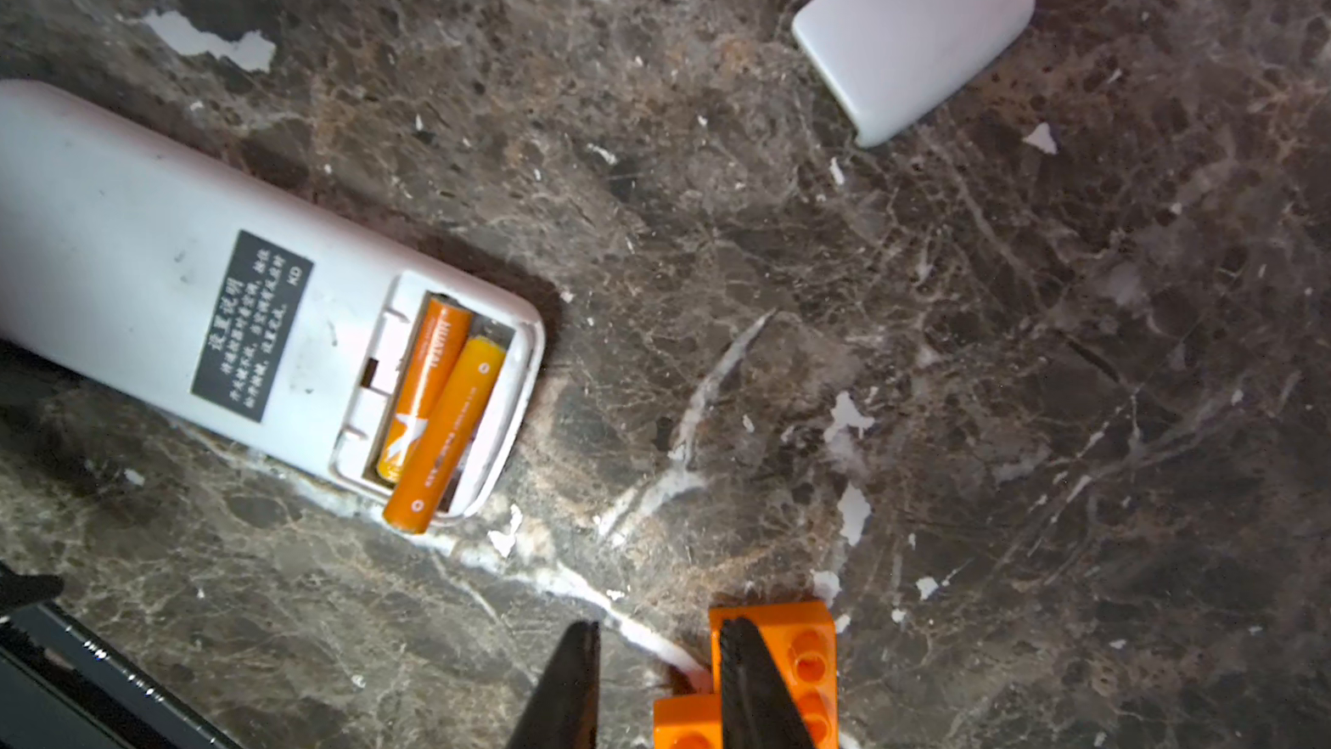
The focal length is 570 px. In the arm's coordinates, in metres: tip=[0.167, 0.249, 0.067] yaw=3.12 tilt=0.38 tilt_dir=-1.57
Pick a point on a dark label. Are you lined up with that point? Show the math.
Dark label: at (251, 328)
Where the gripper would land: (650, 510)
Error right in the picture ~ -0.087 m
Error up in the picture ~ 0.048 m
Picture right, in the arm's axes = (cos(yaw), sin(yaw)) = (cos(3.12), sin(3.12)) = (-1.000, 0.022)
Picture up, in the arm's axes = (-sin(yaw), cos(yaw)) = (-0.022, -1.000)
Move = error right * picture right + error up * picture up = -0.087 * (-1.000, 0.022) + 0.048 * (-0.022, -1.000) = (0.086, -0.050) m
Target = tip + move = (0.167, 0.249) + (0.086, -0.050) = (0.253, 0.199) m
Distance to move = sqrt(0.086**2 + (-0.050)**2) = 0.099 m
Lined up (within 0.02 m)? 0.099 >= 0.02, so no
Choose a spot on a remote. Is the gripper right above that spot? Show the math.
Remote: at (112, 256)
Where the gripper would land: (650, 510)
Error right in the picture ~ -0.116 m
Error up in the picture ~ 0.064 m
Picture right, in the arm's axes = (cos(yaw), sin(yaw)) = (cos(3.12), sin(3.12)) = (-1.000, 0.022)
Picture up, in the arm's axes = (-sin(yaw), cos(yaw)) = (-0.022, -1.000)
Move = error right * picture right + error up * picture up = -0.116 * (-1.000, 0.022) + 0.064 * (-0.022, -1.000) = (0.115, -0.067) m
Target = tip + move = (0.167, 0.249) + (0.115, -0.067) = (0.282, 0.182) m
Distance to move = sqrt(0.115**2 + (-0.067)**2) = 0.133 m
Lined up (within 0.02 m)? 0.133 >= 0.02, so no
